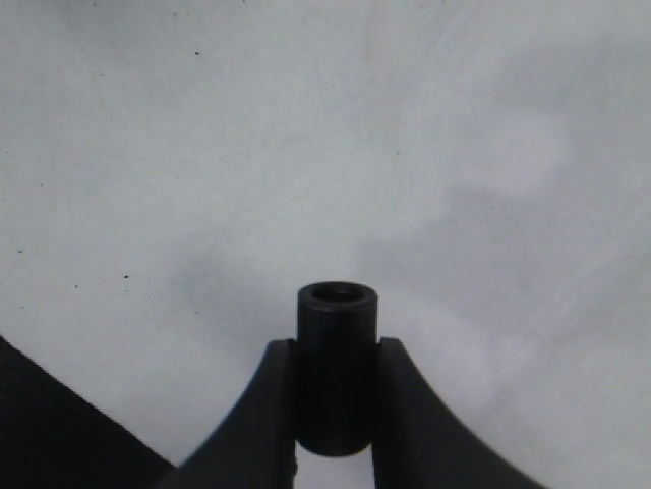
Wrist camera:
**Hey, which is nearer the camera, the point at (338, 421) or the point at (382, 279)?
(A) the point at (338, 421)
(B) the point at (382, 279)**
(A) the point at (338, 421)

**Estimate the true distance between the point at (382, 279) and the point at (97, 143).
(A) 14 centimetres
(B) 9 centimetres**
(A) 14 centimetres

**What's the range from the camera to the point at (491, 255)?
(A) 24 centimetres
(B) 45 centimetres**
(A) 24 centimetres

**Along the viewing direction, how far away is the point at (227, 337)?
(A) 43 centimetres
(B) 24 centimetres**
(B) 24 centimetres

